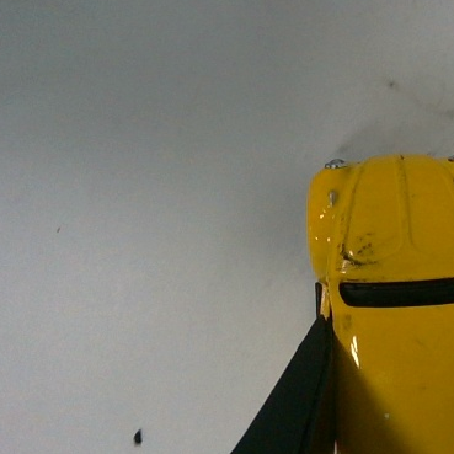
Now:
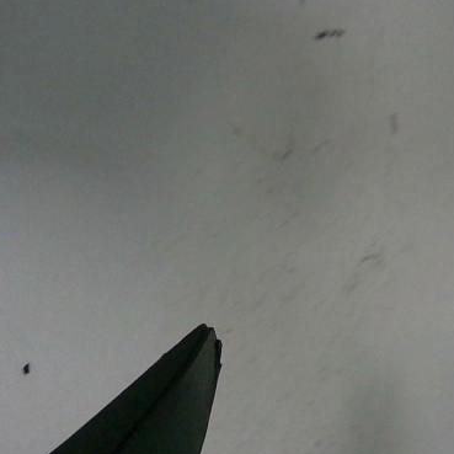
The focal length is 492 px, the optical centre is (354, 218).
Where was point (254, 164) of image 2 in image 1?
[421, 129]
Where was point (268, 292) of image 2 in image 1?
out of view
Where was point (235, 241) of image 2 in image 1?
hidden
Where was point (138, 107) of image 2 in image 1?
[256, 67]
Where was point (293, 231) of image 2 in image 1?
out of view
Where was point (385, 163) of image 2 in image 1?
out of view
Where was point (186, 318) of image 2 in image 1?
hidden
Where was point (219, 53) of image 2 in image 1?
out of view
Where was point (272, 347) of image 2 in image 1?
out of view
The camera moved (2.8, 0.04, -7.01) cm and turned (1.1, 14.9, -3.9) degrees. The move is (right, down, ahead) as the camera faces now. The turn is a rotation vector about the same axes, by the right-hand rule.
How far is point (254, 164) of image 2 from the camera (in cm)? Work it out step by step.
Match in image 1: (421, 129)
Lens distortion: small
Without the rotation = (421, 129) rotated by (-1.1, -14.9, 3.9) degrees = (298, 139)
Disparity in x = 298 - 254 = 44 px
Pixels from centre = 298 - 354 = -56 px
Depth = (focal length * move right - pixels from centre * move ahead) / disparity = (492 * 2.8 - (-56) * (-7.01)) / 44 = (1377.6 - 392.56) / 44 = 985.04 / 44 = 22.4 cm
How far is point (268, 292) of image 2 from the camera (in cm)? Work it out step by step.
Match in image 1: out of view, so can't triangulate
Estimated depth ~ 20.7 cm
